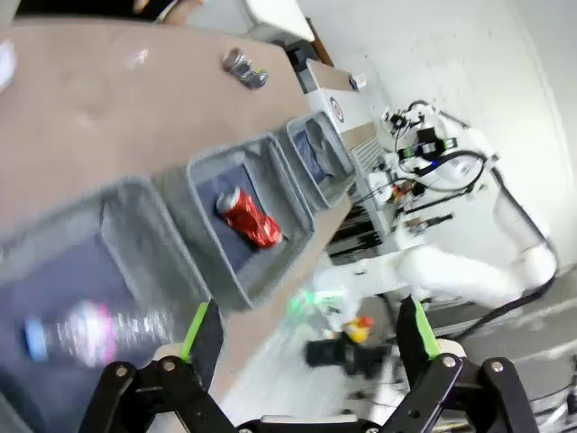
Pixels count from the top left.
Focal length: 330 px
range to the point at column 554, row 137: 261 cm
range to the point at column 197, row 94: 57 cm
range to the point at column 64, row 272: 29 cm
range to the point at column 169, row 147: 48 cm
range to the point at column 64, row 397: 24 cm
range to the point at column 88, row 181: 35 cm
